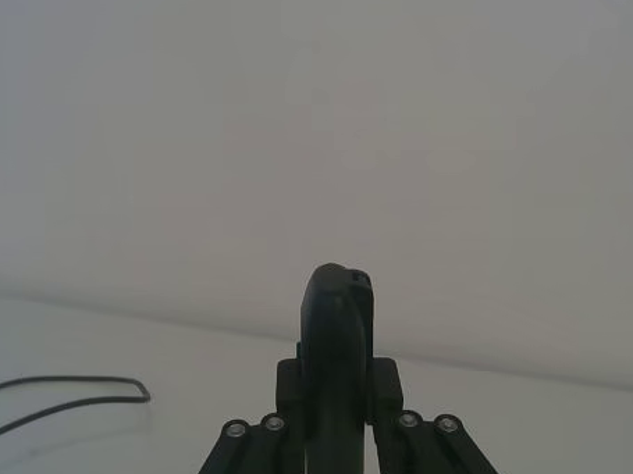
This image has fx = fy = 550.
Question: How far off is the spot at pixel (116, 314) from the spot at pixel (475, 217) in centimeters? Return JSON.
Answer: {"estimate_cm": 43.1}

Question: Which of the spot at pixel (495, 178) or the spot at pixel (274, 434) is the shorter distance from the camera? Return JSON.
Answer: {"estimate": "spot at pixel (274, 434)"}

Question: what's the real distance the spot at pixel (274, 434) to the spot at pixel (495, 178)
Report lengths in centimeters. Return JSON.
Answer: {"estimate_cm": 42.0}

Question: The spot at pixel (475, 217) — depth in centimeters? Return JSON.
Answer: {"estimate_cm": 52.7}

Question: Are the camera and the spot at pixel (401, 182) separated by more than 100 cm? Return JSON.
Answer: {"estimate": false}

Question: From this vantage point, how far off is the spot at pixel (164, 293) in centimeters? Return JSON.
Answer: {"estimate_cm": 66.9}

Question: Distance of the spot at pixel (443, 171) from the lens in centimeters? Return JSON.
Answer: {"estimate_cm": 52.1}

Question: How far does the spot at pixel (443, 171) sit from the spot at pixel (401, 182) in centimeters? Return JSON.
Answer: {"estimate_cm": 4.1}

